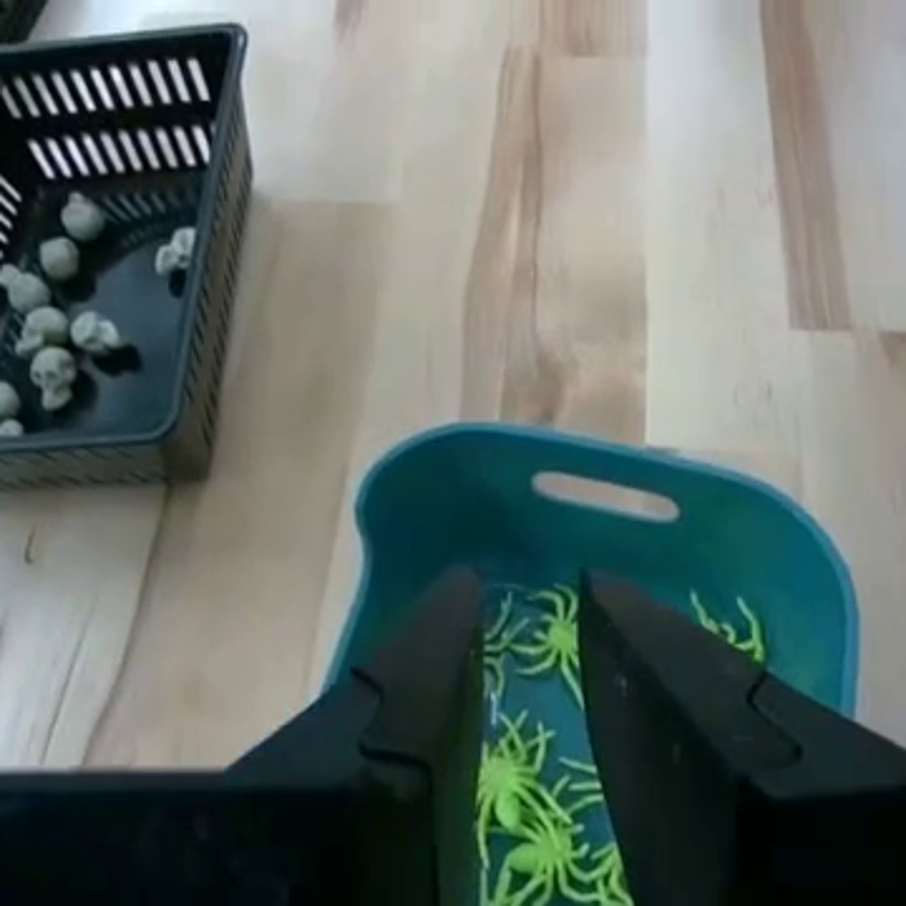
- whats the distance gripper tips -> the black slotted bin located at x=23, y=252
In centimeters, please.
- 26.2 centimeters.
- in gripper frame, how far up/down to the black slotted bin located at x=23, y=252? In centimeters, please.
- Up by 2.6 centimeters.
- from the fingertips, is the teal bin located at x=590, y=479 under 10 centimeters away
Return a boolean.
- True
